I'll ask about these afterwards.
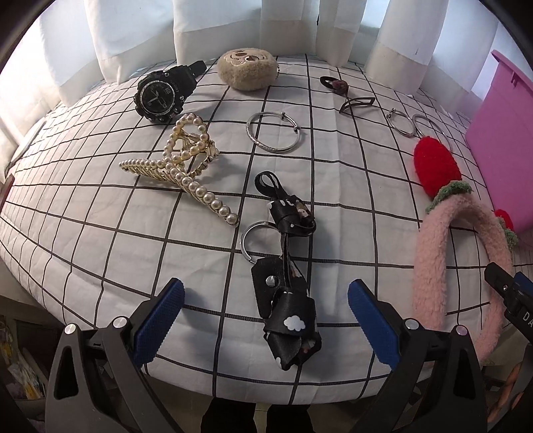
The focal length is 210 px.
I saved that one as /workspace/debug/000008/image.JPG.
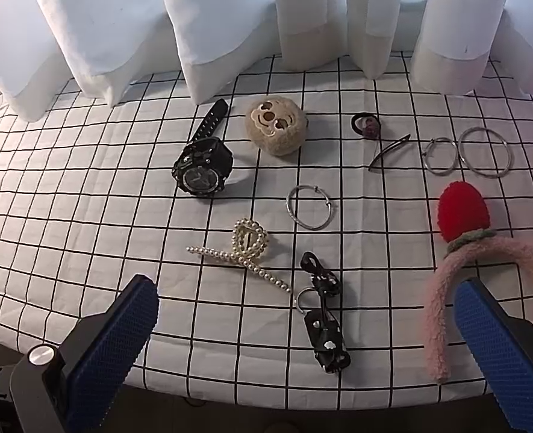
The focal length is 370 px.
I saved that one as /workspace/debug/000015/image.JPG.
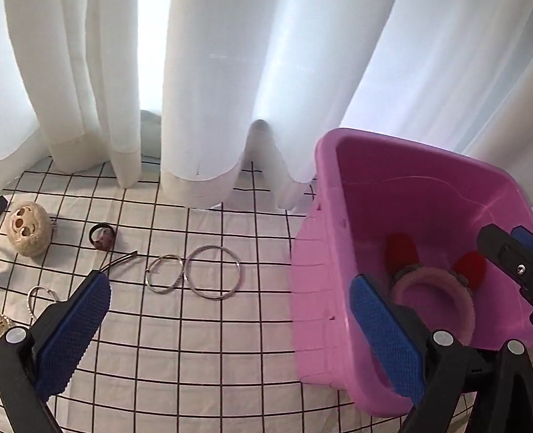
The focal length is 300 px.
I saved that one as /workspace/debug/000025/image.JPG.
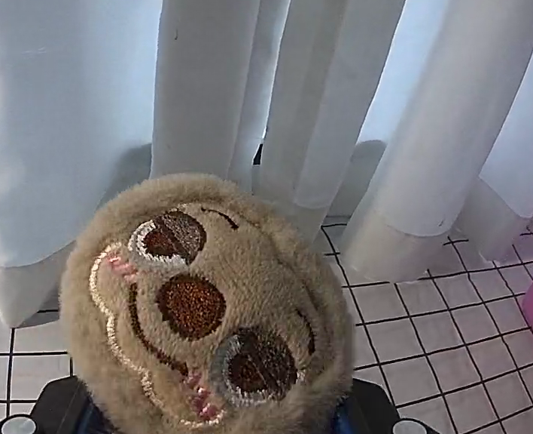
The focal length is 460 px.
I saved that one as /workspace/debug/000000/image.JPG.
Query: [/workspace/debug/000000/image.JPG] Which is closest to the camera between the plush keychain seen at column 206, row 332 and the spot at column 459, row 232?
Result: The plush keychain seen at column 206, row 332 is nearer the lens.
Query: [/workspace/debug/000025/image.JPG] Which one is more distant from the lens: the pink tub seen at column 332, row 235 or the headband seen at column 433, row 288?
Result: My answer is the headband.
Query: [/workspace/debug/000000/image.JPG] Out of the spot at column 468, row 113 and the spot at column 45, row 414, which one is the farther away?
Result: The spot at column 468, row 113, by depth.
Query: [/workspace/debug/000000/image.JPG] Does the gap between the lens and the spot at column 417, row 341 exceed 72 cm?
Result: No
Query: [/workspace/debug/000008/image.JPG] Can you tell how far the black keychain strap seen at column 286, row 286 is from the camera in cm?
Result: Somewhere near 9.8 cm.
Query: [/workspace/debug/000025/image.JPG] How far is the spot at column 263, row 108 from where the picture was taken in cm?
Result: 39.3 cm, roughly.
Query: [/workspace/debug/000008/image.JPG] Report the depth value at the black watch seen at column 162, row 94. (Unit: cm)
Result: Its depth is about 15.0 cm.
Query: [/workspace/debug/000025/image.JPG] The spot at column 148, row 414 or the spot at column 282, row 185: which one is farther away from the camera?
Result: The spot at column 282, row 185, I'd say.
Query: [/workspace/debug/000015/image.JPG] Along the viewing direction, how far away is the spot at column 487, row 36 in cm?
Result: Somewhere near 33.8 cm.
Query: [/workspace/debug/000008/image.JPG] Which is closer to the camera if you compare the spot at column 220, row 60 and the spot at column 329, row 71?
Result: It's the spot at column 220, row 60.
